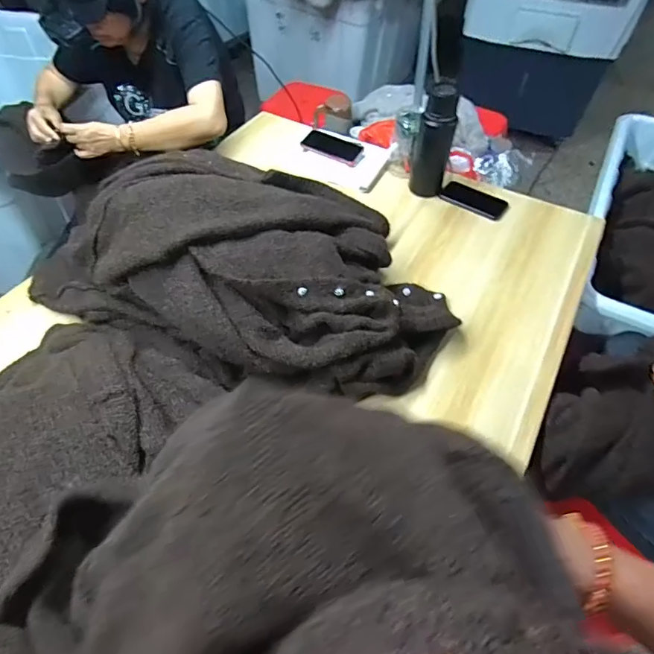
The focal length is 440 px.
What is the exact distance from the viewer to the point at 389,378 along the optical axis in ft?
2.322

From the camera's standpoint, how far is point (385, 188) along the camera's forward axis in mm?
1082

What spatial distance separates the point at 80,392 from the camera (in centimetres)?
57.3

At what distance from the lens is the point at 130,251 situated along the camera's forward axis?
0.693 metres

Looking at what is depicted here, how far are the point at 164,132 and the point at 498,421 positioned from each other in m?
0.943

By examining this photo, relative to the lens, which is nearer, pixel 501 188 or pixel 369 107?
pixel 501 188

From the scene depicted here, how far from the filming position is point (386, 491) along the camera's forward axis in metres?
0.247

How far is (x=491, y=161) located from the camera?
114.2cm

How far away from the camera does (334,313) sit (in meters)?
0.713

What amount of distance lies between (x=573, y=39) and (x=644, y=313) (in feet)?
5.547

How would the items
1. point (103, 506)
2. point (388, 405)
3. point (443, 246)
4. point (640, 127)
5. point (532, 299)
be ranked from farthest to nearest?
point (640, 127), point (443, 246), point (532, 299), point (388, 405), point (103, 506)

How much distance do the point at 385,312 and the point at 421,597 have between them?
0.533m

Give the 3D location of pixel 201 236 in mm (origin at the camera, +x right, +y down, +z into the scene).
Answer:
(-204, -147, 710)

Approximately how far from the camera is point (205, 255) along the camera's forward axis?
27.74 inches

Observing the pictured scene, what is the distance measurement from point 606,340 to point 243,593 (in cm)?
100.0

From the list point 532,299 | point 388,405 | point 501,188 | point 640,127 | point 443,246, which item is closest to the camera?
point 388,405

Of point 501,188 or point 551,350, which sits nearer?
point 551,350

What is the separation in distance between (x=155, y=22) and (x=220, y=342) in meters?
0.836

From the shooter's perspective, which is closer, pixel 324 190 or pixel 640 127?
pixel 324 190

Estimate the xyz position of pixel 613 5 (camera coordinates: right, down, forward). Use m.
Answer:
(1.177, -1.321, 1.797)

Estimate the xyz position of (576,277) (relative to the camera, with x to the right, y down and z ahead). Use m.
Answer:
(0.515, -0.102, 0.905)

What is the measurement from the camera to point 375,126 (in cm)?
126.8

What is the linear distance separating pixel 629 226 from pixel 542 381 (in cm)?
77.5
